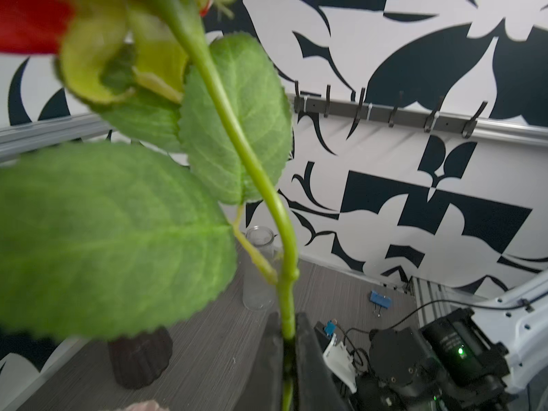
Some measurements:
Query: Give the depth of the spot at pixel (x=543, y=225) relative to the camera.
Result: Approximately 50.7 centimetres
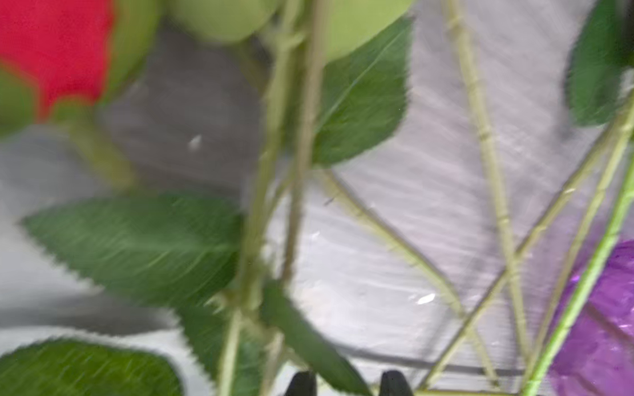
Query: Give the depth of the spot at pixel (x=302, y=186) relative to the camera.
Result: Approximately 9.8 centimetres
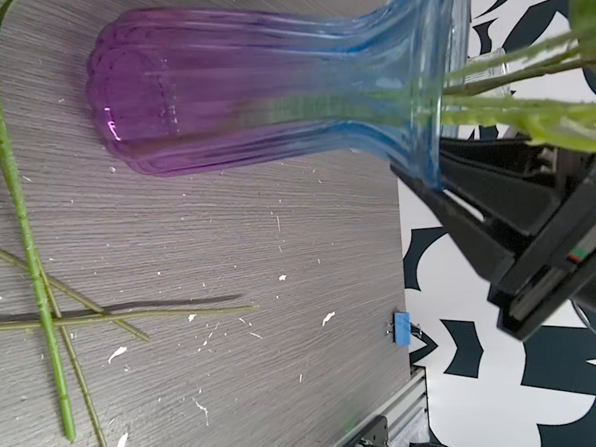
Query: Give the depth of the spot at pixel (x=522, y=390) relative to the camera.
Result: Approximately 72.9 centimetres
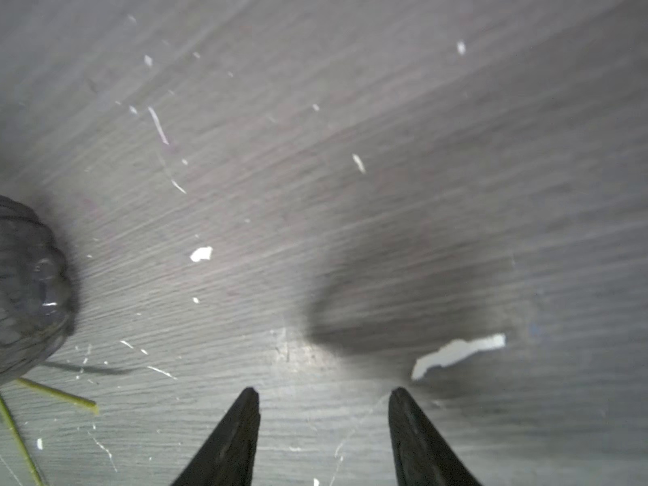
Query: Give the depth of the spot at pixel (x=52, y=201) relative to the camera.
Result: Approximately 15.8 centimetres
